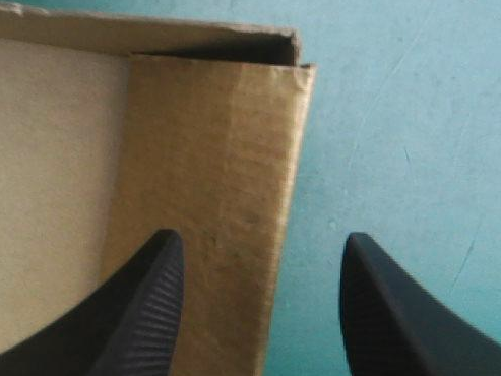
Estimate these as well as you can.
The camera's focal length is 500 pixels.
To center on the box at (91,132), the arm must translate left.
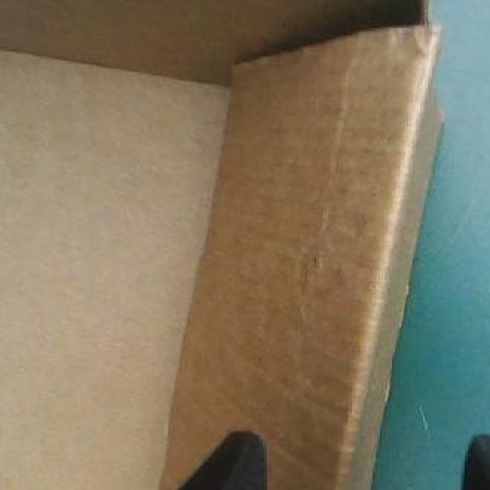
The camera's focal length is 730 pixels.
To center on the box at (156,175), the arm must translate left.
